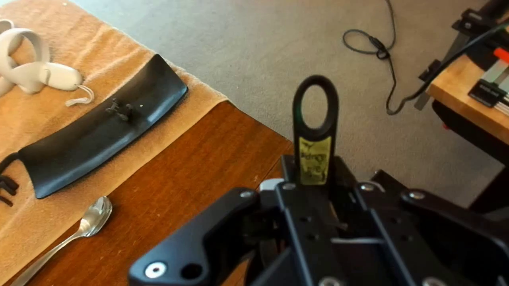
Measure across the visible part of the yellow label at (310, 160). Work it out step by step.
Physical size ~ 1.5 cm
Edge pixels: (300, 160), (329, 160)
Apparent size = 329 - 300 = 29 px
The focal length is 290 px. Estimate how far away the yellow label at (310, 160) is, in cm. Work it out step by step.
Depth = focal length * physical size / apparent size = 290 * 1.5 / 29 = 15.0 cm
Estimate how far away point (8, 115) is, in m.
0.52
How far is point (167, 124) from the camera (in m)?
0.45
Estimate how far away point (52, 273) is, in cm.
39.1
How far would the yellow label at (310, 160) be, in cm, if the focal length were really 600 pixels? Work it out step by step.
Depth = focal length * physical size / apparent size = 600 * 1.5 / 29 = 31.0 cm
